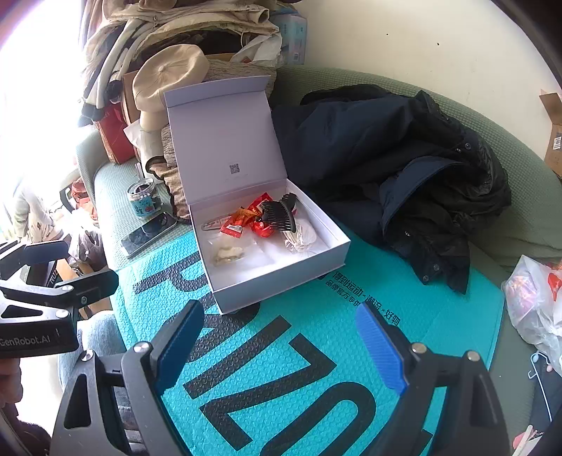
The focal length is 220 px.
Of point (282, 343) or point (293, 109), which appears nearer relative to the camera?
point (282, 343)

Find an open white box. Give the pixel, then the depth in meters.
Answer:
(281, 280), 0.310 meters

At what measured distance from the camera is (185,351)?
0.275 feet

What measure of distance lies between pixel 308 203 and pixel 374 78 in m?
0.436

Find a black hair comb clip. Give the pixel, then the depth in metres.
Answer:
[277, 212], 0.383 metres

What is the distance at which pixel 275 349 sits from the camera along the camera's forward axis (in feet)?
0.882

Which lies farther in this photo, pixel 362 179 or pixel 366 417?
pixel 362 179

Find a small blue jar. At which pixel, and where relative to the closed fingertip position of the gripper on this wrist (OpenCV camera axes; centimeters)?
(142, 200), offset (-32.9, -13.8, 30.3)

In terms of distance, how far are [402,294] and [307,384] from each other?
219 millimetres

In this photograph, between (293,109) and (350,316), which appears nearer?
(350,316)

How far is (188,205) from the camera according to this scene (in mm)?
401

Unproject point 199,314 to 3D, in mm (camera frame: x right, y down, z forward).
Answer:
(-42, 38, 105)

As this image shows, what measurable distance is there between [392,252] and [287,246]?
0.215 m

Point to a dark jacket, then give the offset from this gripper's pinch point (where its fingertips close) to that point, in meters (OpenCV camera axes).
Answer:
[386, 158], offset (0.192, -0.189, 0.205)

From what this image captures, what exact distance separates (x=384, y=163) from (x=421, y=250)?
0.169 meters

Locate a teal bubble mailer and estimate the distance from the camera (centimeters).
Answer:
[316, 315], 30.5 centimeters

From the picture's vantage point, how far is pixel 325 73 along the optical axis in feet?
1.686

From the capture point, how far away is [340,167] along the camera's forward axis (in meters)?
0.362

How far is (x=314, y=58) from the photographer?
629mm

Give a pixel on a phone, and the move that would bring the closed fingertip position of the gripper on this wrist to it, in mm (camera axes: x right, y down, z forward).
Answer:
[149,233], offset (-294, -58, 296)

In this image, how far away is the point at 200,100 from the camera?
1.218 ft

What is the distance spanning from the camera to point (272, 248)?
0.393 m

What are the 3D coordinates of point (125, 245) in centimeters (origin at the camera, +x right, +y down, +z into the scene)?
(-34.9, 0.6, 39.8)
